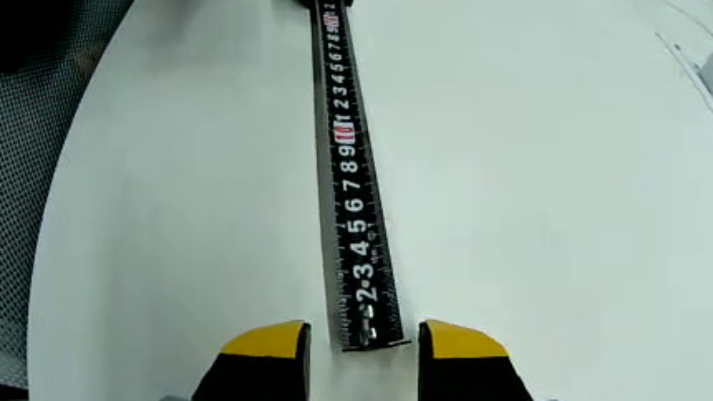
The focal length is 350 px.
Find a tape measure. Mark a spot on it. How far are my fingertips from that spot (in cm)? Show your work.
Where the fingertips would meet: pixel (375, 309), depth ≈ 12.5 cm
Tape measure: pixel (367, 299), depth ≈ 12.9 cm
Forward = object depth - fingertip depth = 12.9 - 12.5 = 0.4 cm
Right of the fingertips ≈ -0.3 cm
Down from the fingertips ≈ -0.3 cm
Total distance = √(forward² + right² + down²) = √(0.4² + (-0.3)² + (-0.3)²) = 0.6 cm
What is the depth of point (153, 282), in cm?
13.6
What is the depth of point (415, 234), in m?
0.160
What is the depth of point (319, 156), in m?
0.178
